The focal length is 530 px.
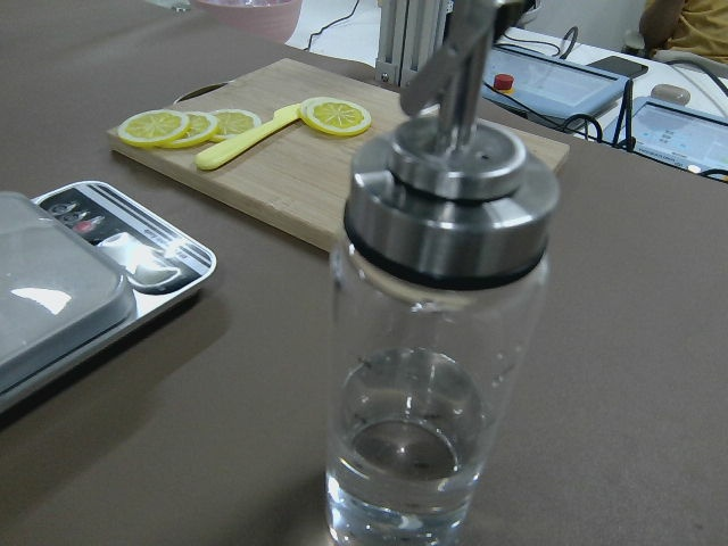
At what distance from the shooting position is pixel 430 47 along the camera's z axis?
0.54m

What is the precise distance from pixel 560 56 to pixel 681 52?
2.531 ft

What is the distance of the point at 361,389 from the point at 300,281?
19.4 centimetres

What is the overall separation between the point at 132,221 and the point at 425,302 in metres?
0.28

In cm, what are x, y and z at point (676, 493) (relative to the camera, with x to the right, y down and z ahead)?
(14.4, 10.3, 24.3)

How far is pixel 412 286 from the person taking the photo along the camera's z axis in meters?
0.12

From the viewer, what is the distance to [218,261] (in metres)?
0.35

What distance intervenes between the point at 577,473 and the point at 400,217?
194mm

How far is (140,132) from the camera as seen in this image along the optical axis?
42.8 cm

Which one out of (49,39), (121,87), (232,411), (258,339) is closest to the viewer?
(232,411)

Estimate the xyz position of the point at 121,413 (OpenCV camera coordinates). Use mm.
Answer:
(-120, 70, 258)

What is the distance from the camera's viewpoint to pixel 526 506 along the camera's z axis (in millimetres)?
234

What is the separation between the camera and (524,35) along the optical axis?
1.11 metres

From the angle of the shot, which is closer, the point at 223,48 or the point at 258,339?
the point at 258,339

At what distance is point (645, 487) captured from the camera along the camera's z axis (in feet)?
0.80

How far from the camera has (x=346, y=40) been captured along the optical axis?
3.378ft

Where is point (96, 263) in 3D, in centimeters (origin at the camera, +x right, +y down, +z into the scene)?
(-14.6, -0.4, 28.4)

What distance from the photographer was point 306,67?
0.57m

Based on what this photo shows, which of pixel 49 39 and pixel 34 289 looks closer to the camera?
pixel 34 289

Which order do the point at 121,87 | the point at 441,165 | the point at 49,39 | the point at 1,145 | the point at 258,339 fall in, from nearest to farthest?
the point at 441,165 → the point at 258,339 → the point at 1,145 → the point at 121,87 → the point at 49,39

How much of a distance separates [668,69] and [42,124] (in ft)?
3.41

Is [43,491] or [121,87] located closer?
[43,491]

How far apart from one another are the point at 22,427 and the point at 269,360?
12.0 centimetres
